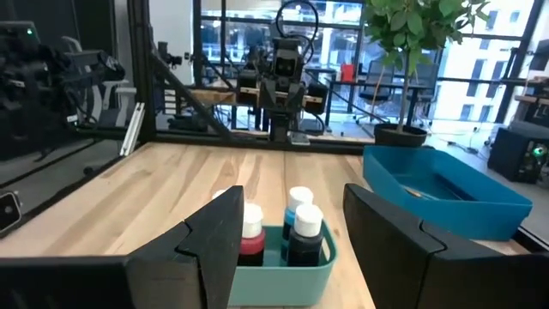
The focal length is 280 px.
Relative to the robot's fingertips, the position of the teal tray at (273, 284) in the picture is lower.
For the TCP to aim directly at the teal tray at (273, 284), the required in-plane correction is 1.1 centimetres to the left and 15.6 centimetres down.
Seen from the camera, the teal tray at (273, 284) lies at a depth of 26.5 centimetres.
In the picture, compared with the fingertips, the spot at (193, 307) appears lower.
